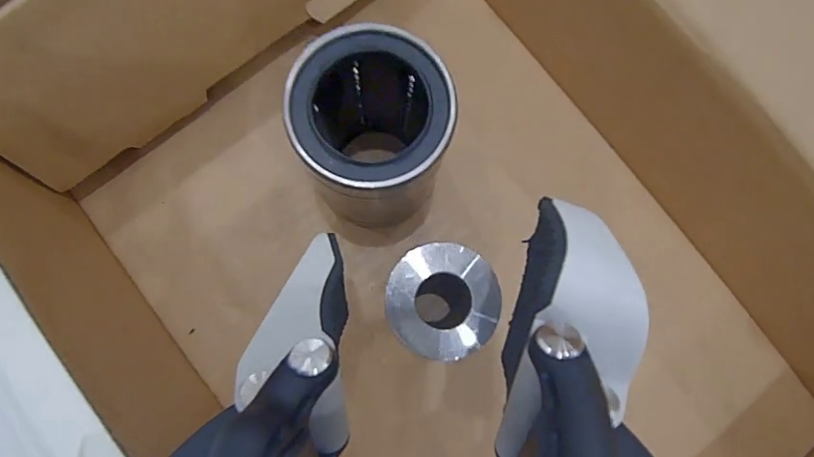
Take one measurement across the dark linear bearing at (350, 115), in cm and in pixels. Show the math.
Physical size ≈ 4.9 cm
Endpoints: (285, 90), (445, 151)
Apparent size = √((445 - 285)² + (151 - 90)²) = 171 px
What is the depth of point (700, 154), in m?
0.17
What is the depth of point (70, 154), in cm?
17.9
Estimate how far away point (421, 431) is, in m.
0.19
